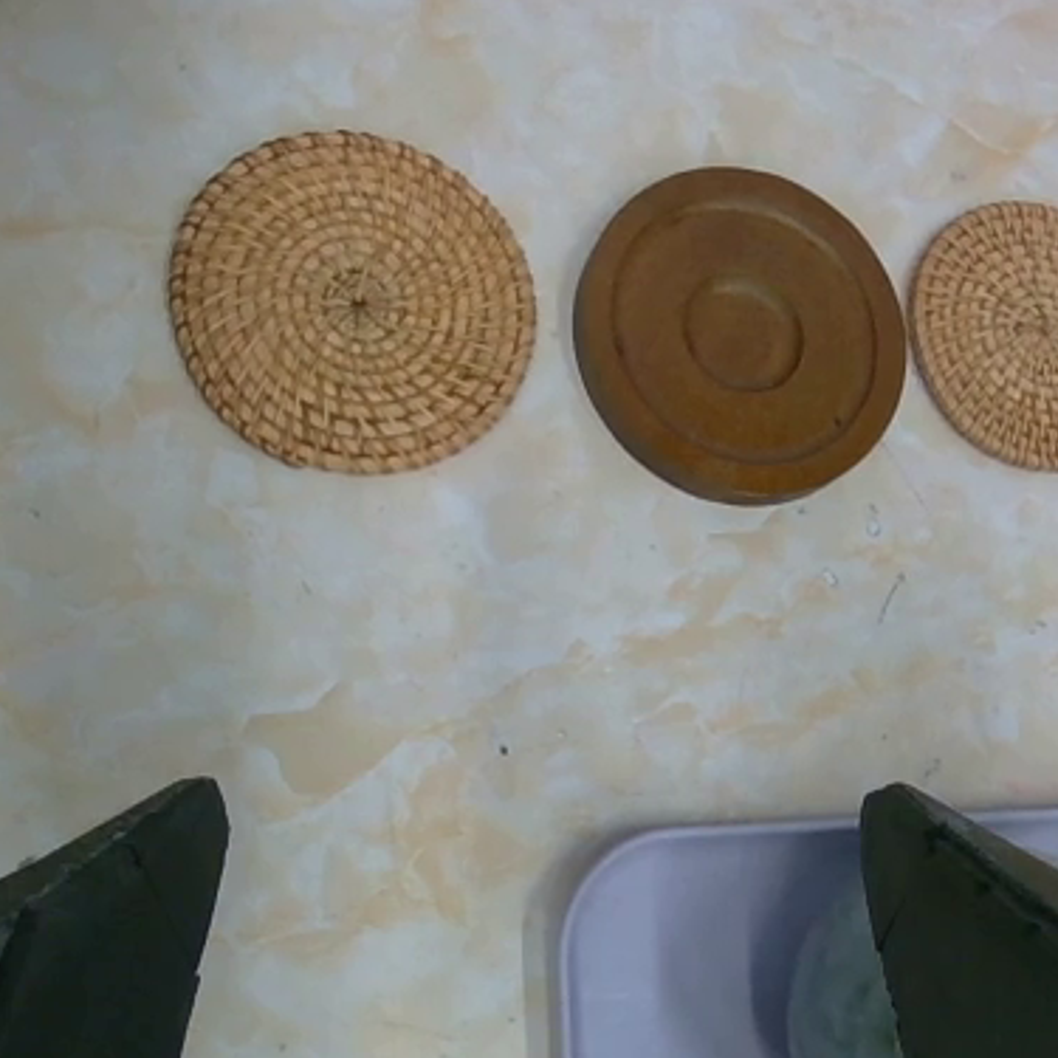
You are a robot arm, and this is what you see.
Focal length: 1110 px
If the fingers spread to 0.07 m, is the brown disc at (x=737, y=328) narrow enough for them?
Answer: nope
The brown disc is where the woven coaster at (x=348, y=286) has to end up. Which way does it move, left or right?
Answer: right
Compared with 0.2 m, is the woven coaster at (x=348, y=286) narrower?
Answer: yep
